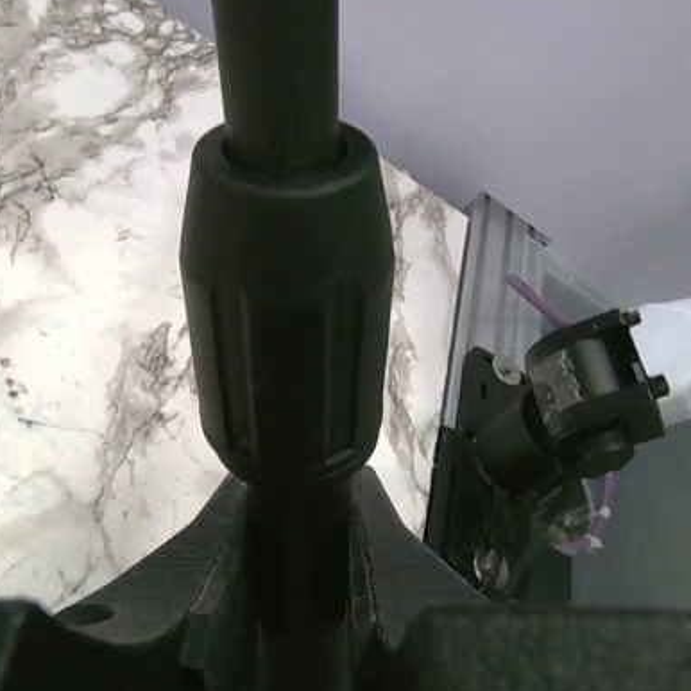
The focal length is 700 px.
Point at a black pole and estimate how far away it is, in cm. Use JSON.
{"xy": [274, 0], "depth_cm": 5.9}
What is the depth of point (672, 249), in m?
0.705
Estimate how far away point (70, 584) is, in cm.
33.6
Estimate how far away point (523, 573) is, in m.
0.489
